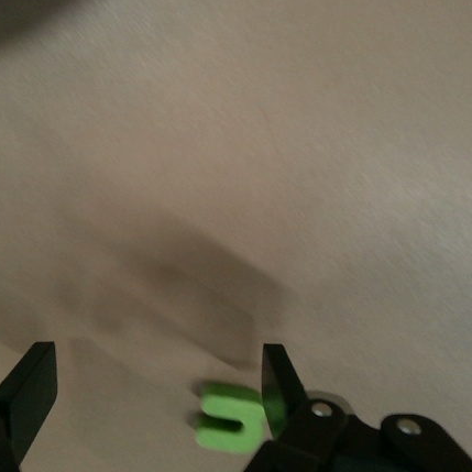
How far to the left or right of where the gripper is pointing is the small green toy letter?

The TCP must translate sideways to align with the small green toy letter, by 3 cm to the right.

